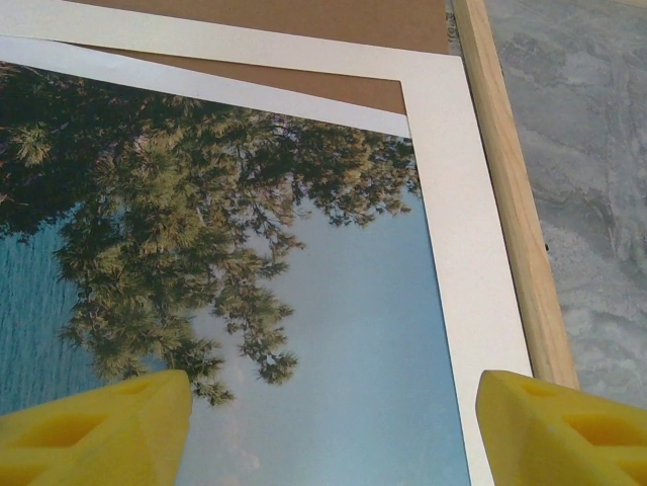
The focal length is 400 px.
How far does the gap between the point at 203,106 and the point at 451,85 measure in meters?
0.161

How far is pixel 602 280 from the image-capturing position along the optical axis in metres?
0.254

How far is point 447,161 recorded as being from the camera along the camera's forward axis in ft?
0.798

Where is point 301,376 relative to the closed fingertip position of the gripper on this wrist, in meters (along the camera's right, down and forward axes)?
(-0.014, 0.026, 0.090)

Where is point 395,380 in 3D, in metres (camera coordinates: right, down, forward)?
(0.033, 0.067, 0.195)

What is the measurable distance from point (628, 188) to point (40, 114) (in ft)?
1.207

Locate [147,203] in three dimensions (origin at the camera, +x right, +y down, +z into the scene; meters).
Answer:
(-0.085, -0.019, 0.184)

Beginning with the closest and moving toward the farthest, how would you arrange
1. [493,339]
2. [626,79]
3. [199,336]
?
[199,336] → [493,339] → [626,79]

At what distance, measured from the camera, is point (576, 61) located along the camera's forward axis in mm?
312

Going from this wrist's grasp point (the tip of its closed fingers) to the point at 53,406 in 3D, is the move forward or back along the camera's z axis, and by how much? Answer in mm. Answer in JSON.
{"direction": "back", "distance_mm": 21}

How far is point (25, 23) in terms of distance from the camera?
191 mm

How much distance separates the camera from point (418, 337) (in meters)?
0.205

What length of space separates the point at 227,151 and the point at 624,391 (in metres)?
0.267

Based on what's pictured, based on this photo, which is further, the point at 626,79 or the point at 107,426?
the point at 626,79

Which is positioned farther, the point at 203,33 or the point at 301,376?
the point at 203,33

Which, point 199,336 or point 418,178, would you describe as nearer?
point 199,336

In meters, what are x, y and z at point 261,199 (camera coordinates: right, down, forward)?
(-0.034, -0.022, 0.201)

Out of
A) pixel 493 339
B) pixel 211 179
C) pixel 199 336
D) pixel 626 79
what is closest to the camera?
pixel 199 336

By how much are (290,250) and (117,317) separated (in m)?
0.082

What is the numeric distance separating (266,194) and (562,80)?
252mm

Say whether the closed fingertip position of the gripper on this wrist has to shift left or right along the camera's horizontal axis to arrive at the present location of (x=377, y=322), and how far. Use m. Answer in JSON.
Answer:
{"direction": "right", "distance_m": 0.023}

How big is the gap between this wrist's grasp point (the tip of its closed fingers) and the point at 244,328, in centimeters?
9.7

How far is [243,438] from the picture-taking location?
0.552 ft

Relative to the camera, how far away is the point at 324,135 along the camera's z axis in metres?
0.223

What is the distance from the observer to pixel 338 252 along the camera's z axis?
0.205m

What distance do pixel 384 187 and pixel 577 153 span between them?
0.161m

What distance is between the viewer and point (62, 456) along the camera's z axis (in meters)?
0.057
